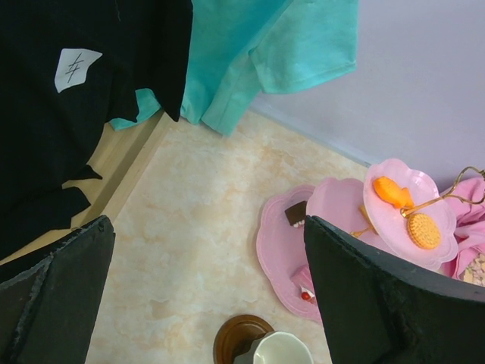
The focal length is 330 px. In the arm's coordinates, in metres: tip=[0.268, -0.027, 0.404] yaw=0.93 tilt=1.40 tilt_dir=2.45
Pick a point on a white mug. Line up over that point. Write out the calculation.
White mug: pixel (280, 348)
Where the gripper would land: (131, 323)
Offset right in the image ≈ 0.184 m
Offset up in the image ≈ -0.034 m
Image right, in the arm's axes = (cos(yaw), sin(yaw)) = (cos(0.93), sin(0.93)) = (0.598, 0.802)
Image up, in the arm's axes = (-sin(yaw), cos(yaw)) = (-0.802, 0.598)
Move = offset right × image right + offset up × image up = 0.184 × (0.598, 0.802) + (-0.034) × (-0.802, 0.598) = (0.137, 0.127) m
Goal = tip + move = (0.268, -0.027) + (0.137, 0.127) = (0.405, 0.100) m
Length of the move = √(0.137² + 0.127²) = 0.187 m
Already lined up (within 0.02 m)? 0.187 ≥ 0.02, so no
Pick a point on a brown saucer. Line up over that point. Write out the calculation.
Brown saucer: pixel (246, 327)
Where the gripper would land: (131, 323)
Offset right in the image ≈ 0.176 m
Offset up in the image ≈ -0.001 m
Image right, in the arm's axes = (cos(yaw), sin(yaw)) = (cos(0.93), sin(0.93)) = (0.598, 0.802)
Image up, in the arm's axes = (-sin(yaw), cos(yaw)) = (-0.802, 0.598)
Move = offset right × image right + offset up × image up = 0.176 × (0.598, 0.802) + (-0.001) × (-0.802, 0.598) = (0.106, 0.141) m
Goal = tip + move = (0.268, -0.027) + (0.106, 0.141) = (0.374, 0.114) m
Length of the move = √(0.106² + 0.141²) = 0.176 m
Already lined up (within 0.02 m)? 0.176 ≥ 0.02, so no
